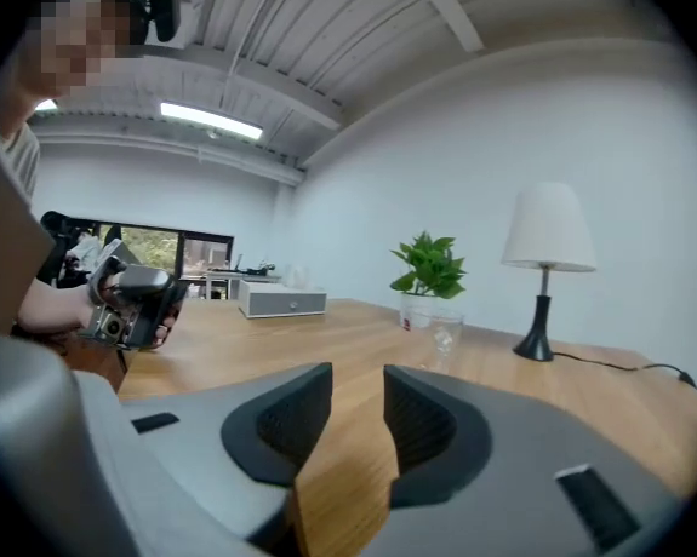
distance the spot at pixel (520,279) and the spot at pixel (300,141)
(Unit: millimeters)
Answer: About 3389mm, straight-line.
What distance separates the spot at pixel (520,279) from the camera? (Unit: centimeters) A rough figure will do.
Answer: Approximately 75cm.
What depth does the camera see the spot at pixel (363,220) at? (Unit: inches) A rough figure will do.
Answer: It's 67in away.
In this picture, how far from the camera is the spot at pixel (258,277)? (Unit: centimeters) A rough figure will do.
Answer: I'd estimate 237cm.
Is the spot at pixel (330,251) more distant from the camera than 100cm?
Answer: Yes
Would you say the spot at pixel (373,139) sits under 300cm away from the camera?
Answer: Yes
